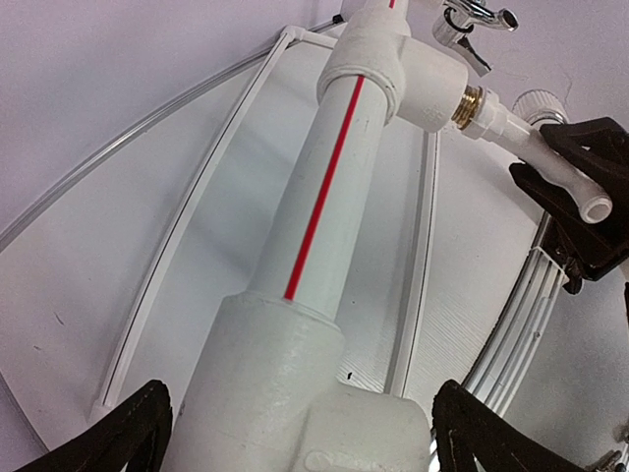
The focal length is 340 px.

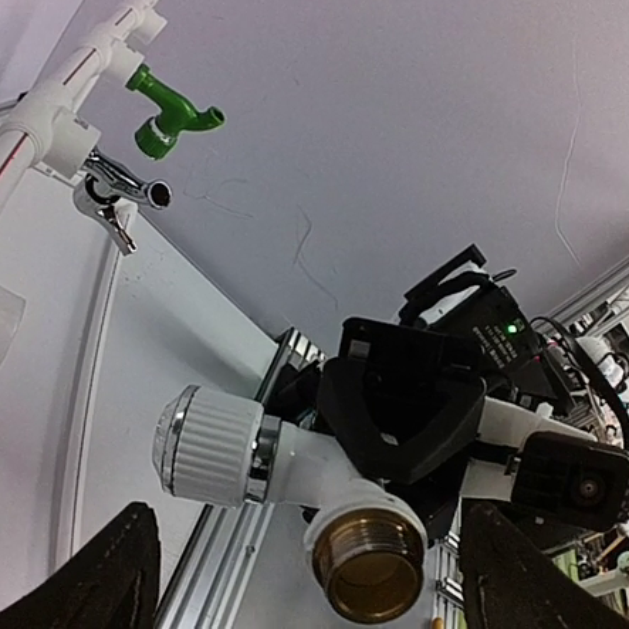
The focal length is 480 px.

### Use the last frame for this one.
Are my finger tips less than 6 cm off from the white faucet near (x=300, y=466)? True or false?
true

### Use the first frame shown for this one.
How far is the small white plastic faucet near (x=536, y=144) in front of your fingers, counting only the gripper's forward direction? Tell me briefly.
8.1 cm or so.

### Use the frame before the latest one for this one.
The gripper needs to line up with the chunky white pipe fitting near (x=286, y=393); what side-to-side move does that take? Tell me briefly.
About 0.4 cm left, I think.

